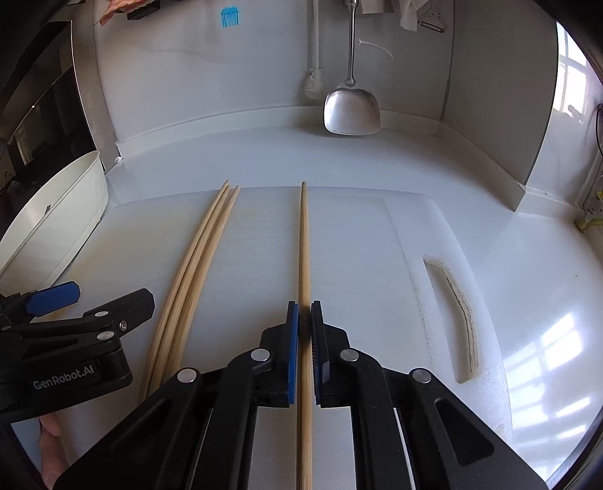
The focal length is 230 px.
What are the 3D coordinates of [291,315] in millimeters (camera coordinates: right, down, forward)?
(-5, 27, 106)

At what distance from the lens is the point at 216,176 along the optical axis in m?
0.27

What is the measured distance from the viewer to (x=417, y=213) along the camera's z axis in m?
0.20

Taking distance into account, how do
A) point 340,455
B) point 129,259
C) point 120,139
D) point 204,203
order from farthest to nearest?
point 120,139, point 204,203, point 129,259, point 340,455

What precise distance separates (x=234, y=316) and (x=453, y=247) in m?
0.18

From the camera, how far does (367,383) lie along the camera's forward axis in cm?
6.1

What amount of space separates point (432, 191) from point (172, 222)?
0.953 ft

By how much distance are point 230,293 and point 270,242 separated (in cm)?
5.0

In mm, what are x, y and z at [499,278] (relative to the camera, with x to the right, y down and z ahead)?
(182, 20, 157)

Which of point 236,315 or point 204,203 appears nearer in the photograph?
point 236,315

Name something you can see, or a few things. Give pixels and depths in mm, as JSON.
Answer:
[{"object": "slot handle", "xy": [456, 313], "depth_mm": 131}, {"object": "single wooden chopstick", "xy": [303, 234], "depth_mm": 171}, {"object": "white cutting board", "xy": [358, 245], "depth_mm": 169}]

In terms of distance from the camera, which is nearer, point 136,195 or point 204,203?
point 204,203

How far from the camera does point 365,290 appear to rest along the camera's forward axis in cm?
14.4

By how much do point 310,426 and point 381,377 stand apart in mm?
57

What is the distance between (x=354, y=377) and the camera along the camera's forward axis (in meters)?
0.07

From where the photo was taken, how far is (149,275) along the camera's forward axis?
0.504 ft

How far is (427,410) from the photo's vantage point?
47mm

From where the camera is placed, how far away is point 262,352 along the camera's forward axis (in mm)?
76
